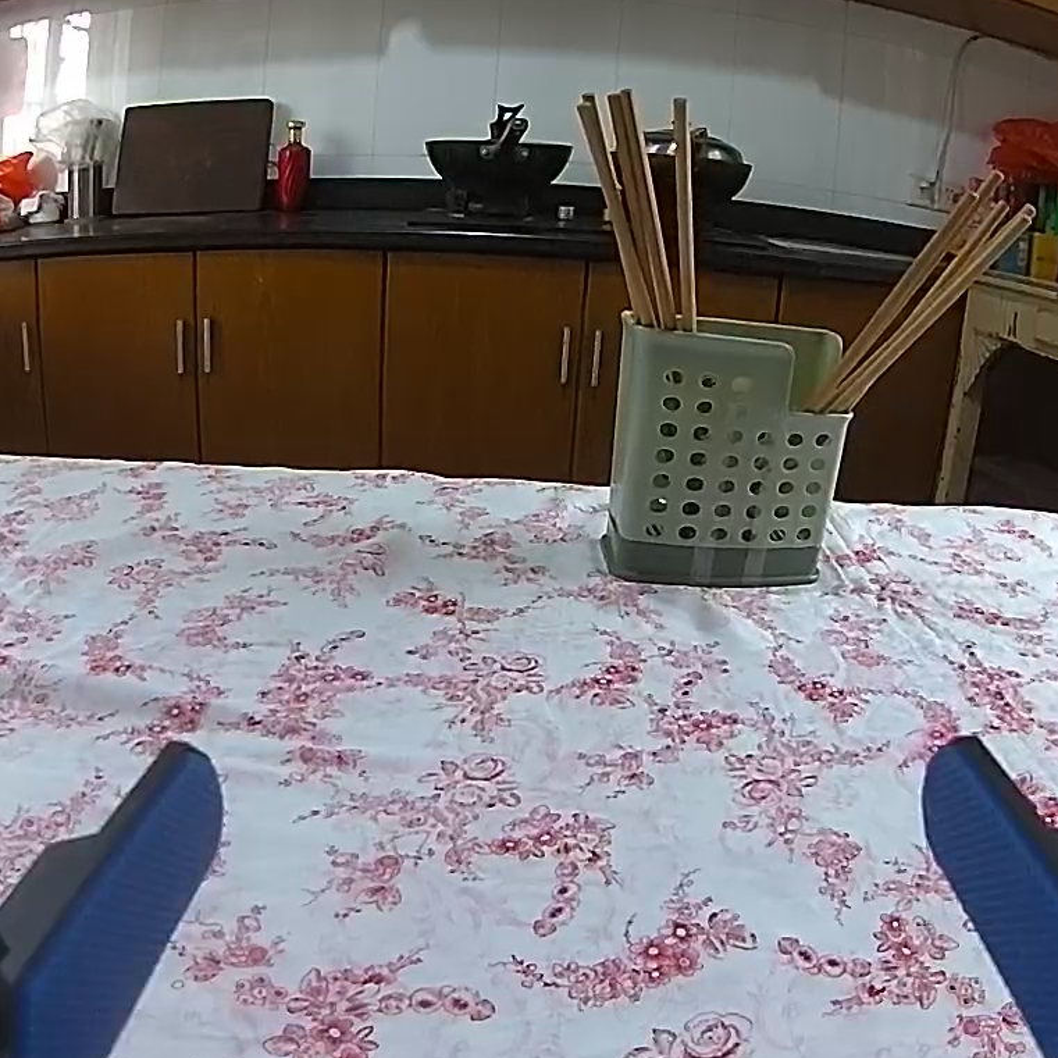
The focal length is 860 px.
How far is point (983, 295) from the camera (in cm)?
148.3
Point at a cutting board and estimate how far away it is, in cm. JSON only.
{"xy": [196, 156], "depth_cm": 184.8}
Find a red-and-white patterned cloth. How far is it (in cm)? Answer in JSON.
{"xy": [574, 979], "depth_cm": 22.1}
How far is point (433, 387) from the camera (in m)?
1.606
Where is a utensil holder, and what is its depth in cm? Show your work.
Location: (720, 477)
Endpoints: (614, 444), (838, 465)
Apparent size = √((838 - 614)² + (465 - 444)²) = 225 px
Physical size ≈ 12.9 cm
Distance from the camera = focal length · physical size / apparent size = 860 · 12.9 / 225 = 49.3 cm
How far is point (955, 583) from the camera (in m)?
0.513
